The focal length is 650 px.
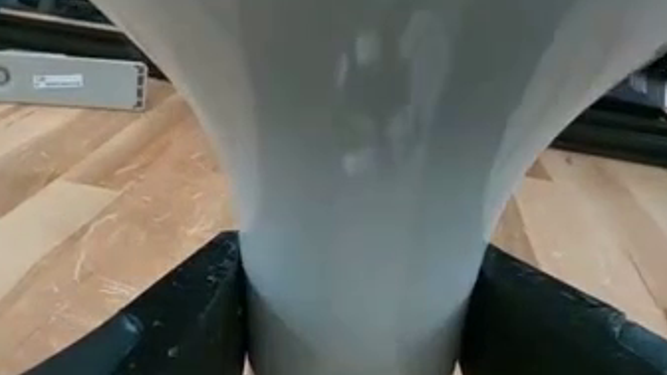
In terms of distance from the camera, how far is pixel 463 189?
7.4 centimetres

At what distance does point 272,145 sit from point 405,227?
18mm

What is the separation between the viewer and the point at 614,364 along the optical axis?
0.066 metres

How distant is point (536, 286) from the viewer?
85 mm

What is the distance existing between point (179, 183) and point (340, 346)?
0.919 feet

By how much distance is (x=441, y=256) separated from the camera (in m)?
0.080

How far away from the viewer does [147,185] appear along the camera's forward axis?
34.2cm

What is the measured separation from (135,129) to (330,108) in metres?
0.369

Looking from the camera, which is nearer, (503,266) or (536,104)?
(536,104)

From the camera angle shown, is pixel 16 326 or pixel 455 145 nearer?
pixel 455 145

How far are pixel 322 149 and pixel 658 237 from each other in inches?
14.18

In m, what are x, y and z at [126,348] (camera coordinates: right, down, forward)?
(-0.022, 0.017, 0.066)

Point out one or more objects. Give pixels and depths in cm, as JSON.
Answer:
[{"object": "lightbulb", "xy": [405, 46], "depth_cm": 6.0}]

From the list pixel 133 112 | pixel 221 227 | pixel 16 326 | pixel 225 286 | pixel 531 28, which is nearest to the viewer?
pixel 531 28

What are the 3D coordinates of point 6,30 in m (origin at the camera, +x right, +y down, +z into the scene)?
(-0.289, -0.138, 0.535)

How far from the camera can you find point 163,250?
0.287 m

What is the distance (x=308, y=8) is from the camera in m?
0.058

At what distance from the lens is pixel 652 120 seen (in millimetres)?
525
